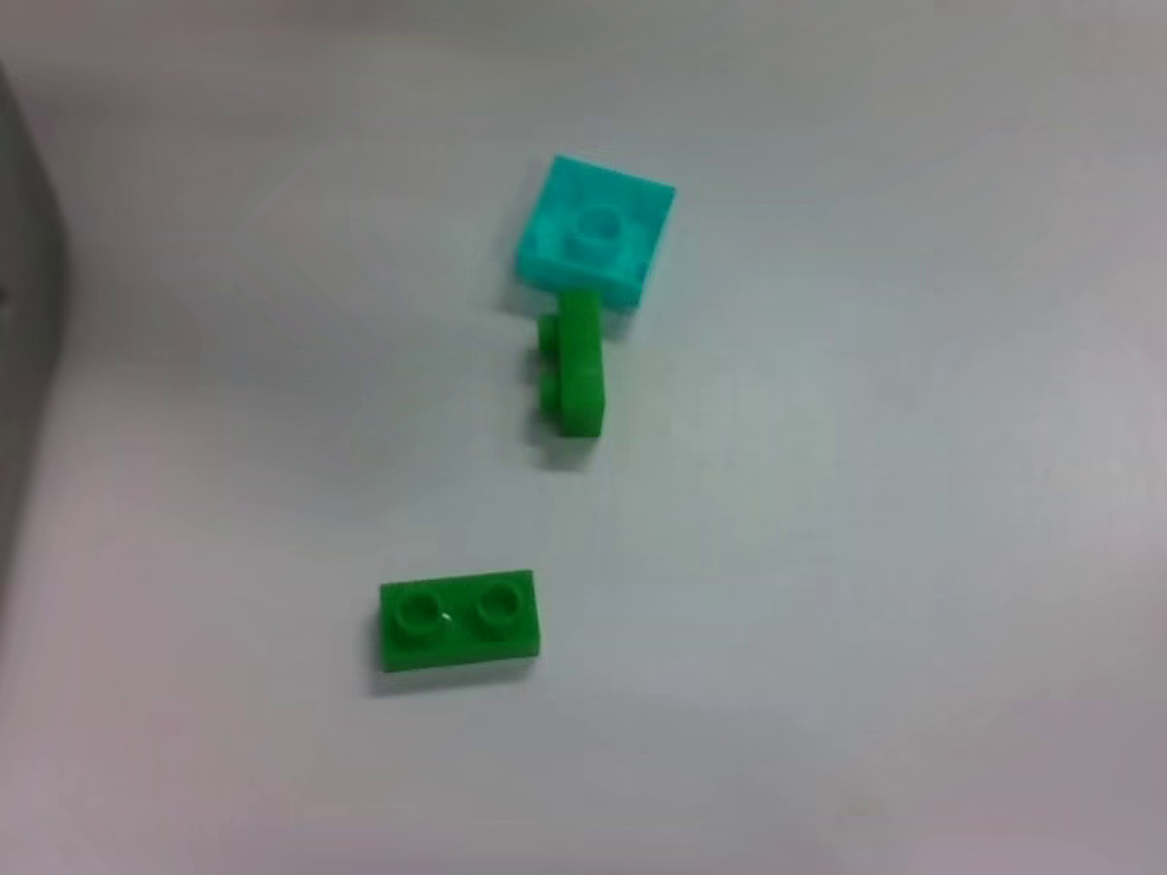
Would the teal block at 593,232 be narrow enough for fingers opened to 5.1 cm?
(a) No
(b) Yes
b
With respect to the picture, does the green block at 480,618 head down or up to reach the teal block at 593,232?
(a) up
(b) down
a
Is the green block at 480,618 narrow enough to fit between fingers with a 4 cm opening?
(a) No
(b) Yes
b
